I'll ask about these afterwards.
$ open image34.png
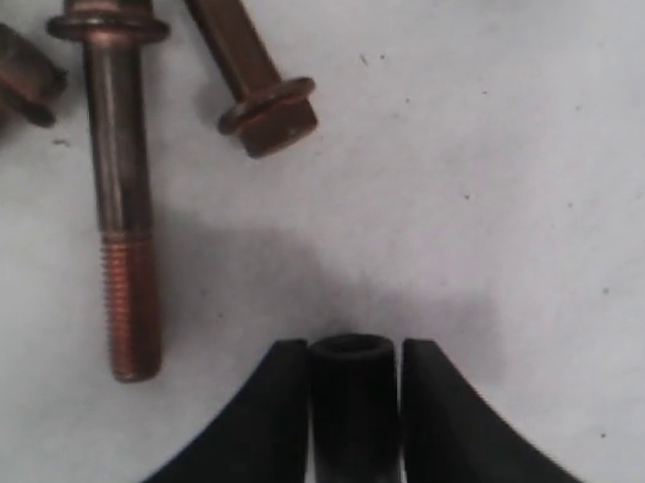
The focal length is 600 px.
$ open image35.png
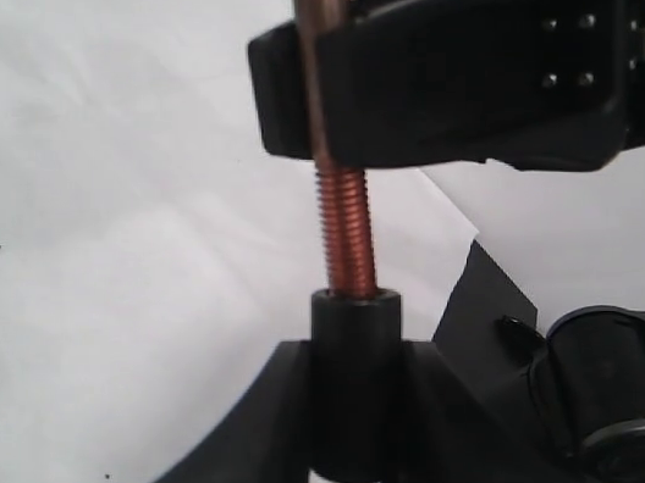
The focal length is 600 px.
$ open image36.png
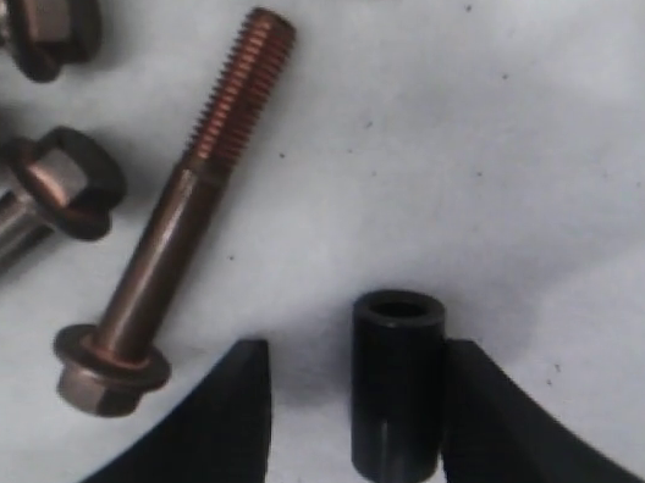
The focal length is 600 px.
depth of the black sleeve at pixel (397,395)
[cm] 10.4 centimetres
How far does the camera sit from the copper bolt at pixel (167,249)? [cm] 9.7 centimetres
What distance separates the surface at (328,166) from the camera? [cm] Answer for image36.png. 10.4 centimetres
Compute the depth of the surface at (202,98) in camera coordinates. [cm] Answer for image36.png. 9.9 centimetres
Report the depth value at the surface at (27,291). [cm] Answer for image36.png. 10.5 centimetres
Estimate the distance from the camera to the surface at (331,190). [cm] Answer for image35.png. 10.8 centimetres
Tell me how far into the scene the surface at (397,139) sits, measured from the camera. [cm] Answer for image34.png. 11.9 centimetres
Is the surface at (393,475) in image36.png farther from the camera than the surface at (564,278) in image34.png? no
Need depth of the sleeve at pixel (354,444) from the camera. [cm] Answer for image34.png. 10.5 centimetres
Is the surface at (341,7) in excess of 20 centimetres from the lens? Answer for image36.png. no
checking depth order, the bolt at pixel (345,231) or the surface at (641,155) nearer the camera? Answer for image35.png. the bolt at pixel (345,231)
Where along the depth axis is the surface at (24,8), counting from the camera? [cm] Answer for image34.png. 10.5 centimetres
